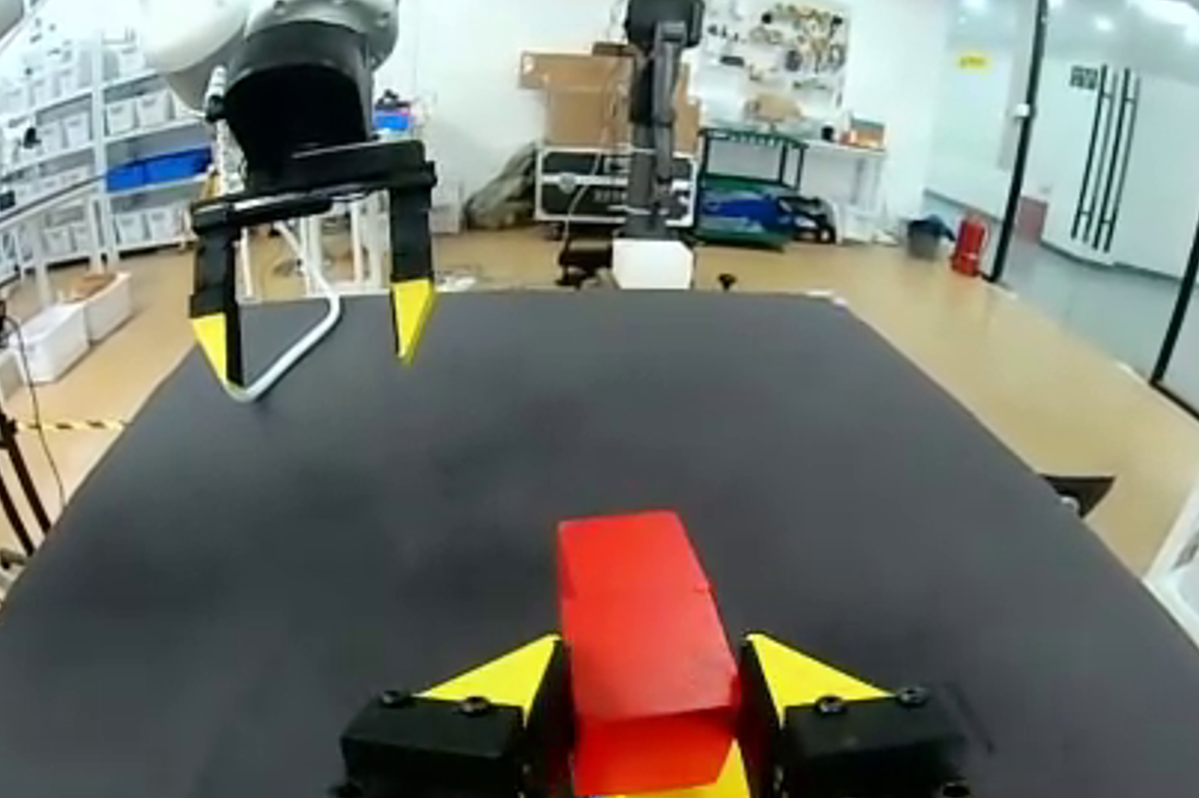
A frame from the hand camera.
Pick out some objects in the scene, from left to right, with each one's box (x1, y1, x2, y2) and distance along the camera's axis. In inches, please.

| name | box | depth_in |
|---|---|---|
| yellow block | [390, 280, 434, 360] | 10.7 |
| yellow block | [420, 634, 559, 712] | 3.5 |
| red fire extinguisher | [949, 217, 985, 277] | 166.8 |

